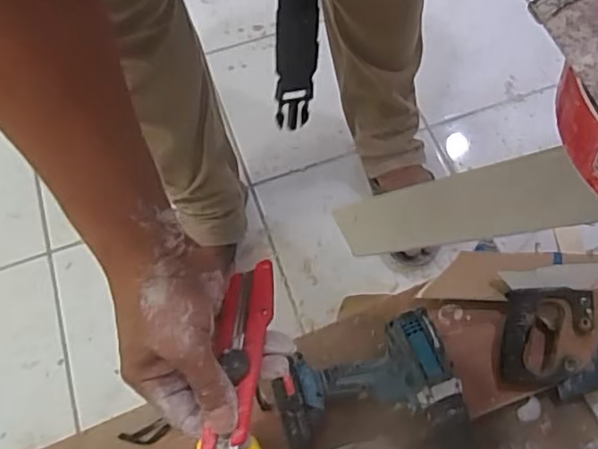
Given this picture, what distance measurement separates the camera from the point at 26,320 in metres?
0.892

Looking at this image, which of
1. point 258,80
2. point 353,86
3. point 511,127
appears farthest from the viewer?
point 258,80

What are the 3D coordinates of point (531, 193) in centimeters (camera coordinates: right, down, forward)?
(21.1, -2.8, 53.0)

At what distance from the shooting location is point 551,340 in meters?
0.714

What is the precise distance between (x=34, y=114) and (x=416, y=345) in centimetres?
46.9

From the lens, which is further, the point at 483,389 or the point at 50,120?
the point at 483,389

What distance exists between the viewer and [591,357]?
0.680 metres

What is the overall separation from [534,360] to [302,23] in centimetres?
49.0

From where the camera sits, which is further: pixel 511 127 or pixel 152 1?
pixel 511 127

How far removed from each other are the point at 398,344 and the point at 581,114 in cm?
46.1

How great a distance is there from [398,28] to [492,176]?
0.249 m

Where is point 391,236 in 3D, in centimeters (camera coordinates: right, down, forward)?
(10.5, 1.4, 67.8)

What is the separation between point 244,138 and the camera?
0.982 meters

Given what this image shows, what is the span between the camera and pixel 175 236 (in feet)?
1.372

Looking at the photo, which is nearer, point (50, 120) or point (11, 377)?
point (50, 120)

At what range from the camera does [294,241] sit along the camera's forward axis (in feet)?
2.939

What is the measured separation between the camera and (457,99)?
992 mm

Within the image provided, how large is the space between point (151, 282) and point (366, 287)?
1.648 feet

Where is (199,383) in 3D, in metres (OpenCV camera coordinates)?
(-0.061, 0.100, 0.396)

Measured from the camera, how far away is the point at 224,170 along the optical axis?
0.844 metres

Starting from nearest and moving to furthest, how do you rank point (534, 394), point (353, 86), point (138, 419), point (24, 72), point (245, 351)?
point (24, 72) → point (245, 351) → point (534, 394) → point (138, 419) → point (353, 86)

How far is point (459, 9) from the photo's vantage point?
1.069m

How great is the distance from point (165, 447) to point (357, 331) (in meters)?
0.262
